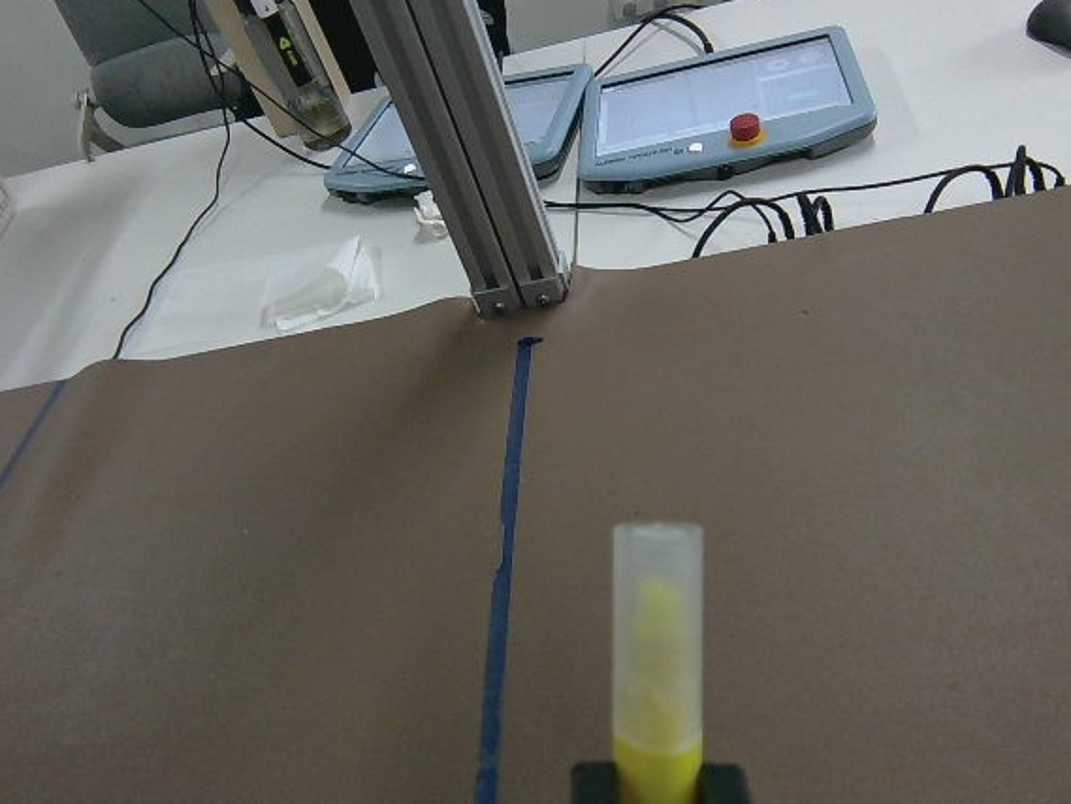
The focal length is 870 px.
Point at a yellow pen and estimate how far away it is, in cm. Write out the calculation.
Location: (657, 558)
Edges: (614, 663), (701, 663)
Span in pixels = 701 - 614 = 87 px
Actual span: about 1.4 cm
Distance from the camera = focal length * actual span / span in pixels = 870 * 1.4 / 87 = 14.0 cm
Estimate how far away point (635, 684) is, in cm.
14.2
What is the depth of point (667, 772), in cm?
13.9
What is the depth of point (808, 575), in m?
0.42
